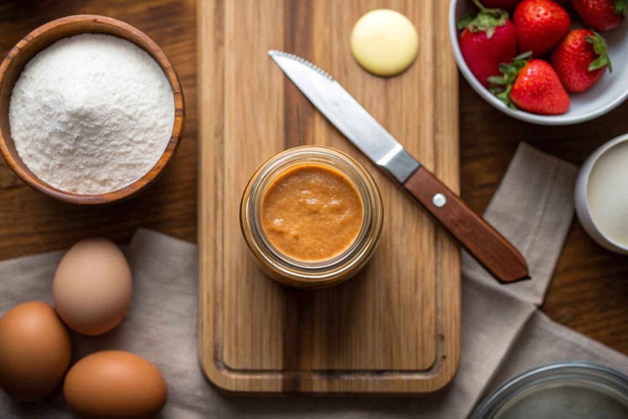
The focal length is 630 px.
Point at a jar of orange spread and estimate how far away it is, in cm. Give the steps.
Position in the image: (311, 217)
Endpoints: (309, 288), (314, 146)
Apparent size = sqrt((314 - 309)^2 + (288 - 146)^2) = 142 px
True size ≈ 7.4 cm
Distance from the camera = focal length * true size / apparent size = 630 * 7.4 / 142 = 32.8 cm
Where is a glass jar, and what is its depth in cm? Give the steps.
Position in the image: (315, 267)
Endpoints: (304, 288), (320, 147)
Apparent size = sqrt((320 - 304)^2 + (288 - 147)^2) = 142 px
True size ≈ 7.3 cm
Distance from the camera = focal length * true size / apparent size = 630 * 7.3 / 142 = 32.4 cm
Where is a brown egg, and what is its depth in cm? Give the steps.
Position in the image: (92, 286)
Endpoints: (88, 334), (97, 237)
Apparent size = sqrt((97 - 88)^2 + (334 - 237)^2) = 97 px
True size ≈ 5.6 cm
Distance from the camera = focal length * true size / apparent size = 630 * 5.6 / 97 = 36.4 cm
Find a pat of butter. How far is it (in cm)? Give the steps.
Position in the image: (384, 42)
Endpoints: (354, 26), (415, 57)
Apparent size = sqrt((415 - 354)^2 + (57 - 26)^2) = 68 px
True size ≈ 4.1 cm
Distance from the camera = focal length * true size / apparent size = 630 * 4.1 / 68 = 38.0 cm
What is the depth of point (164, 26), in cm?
39.2
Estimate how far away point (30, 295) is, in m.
0.390
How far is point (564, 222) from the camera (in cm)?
39.5
